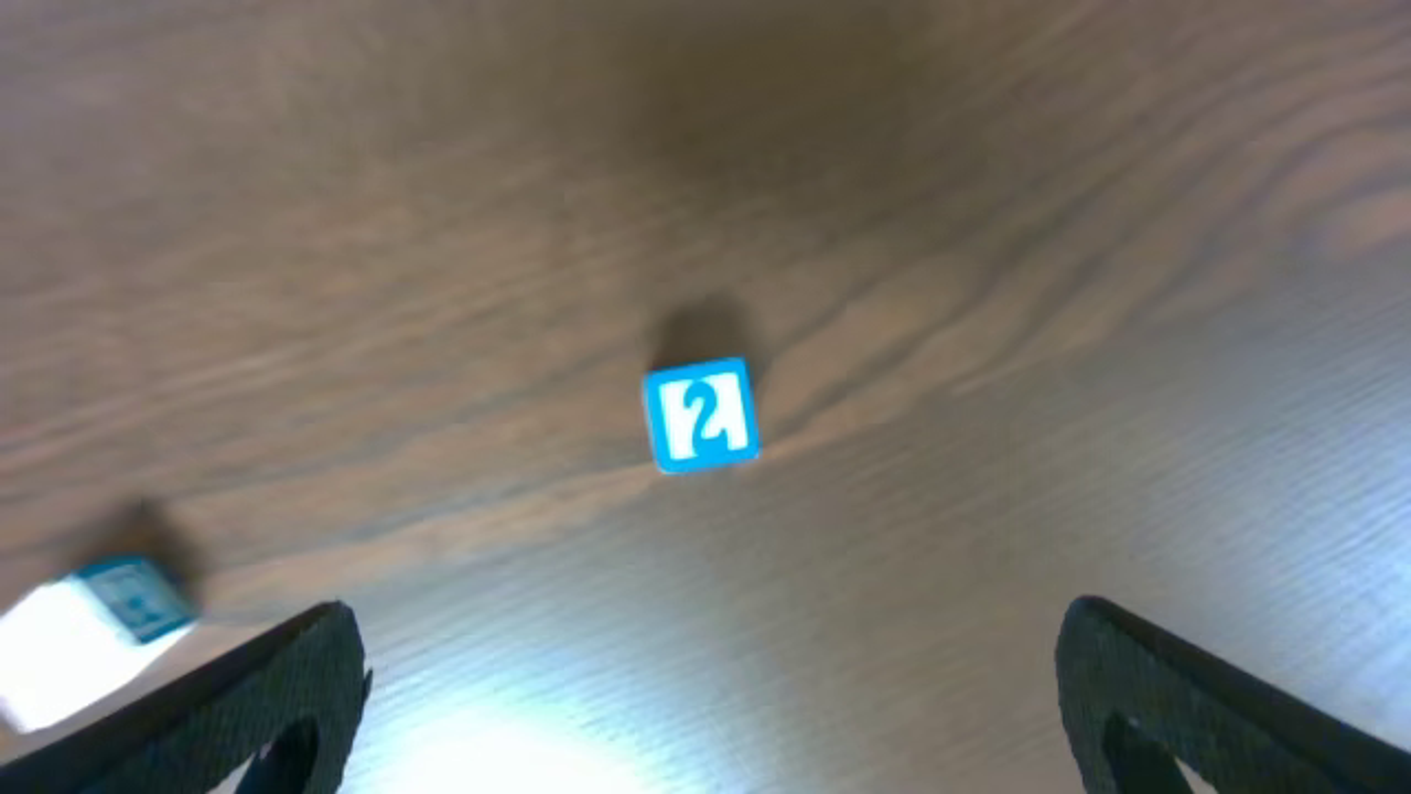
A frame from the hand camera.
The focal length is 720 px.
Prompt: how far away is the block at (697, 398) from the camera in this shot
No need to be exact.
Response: approximately 0.21 meters

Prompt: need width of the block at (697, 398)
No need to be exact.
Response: approximately 0.03 meters

